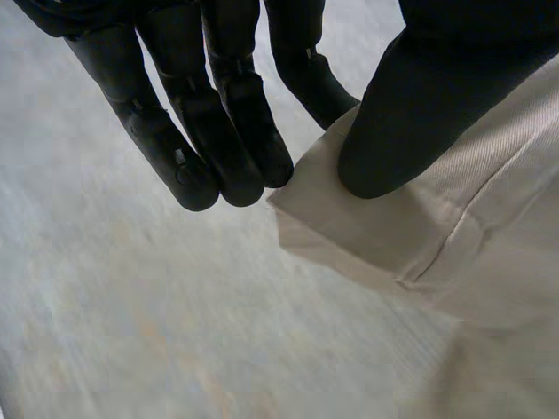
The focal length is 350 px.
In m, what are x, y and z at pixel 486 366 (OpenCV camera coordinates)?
(0.320, 0.242, 0.531)

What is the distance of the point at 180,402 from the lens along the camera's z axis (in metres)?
0.513

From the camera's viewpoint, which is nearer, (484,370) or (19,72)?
(484,370)

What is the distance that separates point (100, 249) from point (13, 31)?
58.2 centimetres

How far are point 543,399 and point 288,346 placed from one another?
38.7cm

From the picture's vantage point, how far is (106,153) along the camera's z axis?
0.669 meters

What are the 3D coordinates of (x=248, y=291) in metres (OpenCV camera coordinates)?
(-0.052, 0.135, 0.573)

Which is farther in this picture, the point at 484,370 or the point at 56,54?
the point at 56,54

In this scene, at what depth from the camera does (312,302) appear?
566mm

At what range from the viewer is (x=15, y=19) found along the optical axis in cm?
79.7

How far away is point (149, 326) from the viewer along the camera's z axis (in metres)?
0.556

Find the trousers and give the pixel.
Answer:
(439, 253)

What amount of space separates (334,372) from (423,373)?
0.447ft

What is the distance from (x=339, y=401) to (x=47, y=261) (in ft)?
1.766

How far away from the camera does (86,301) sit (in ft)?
1.888

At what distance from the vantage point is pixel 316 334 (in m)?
0.549

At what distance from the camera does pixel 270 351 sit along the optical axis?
1.771ft
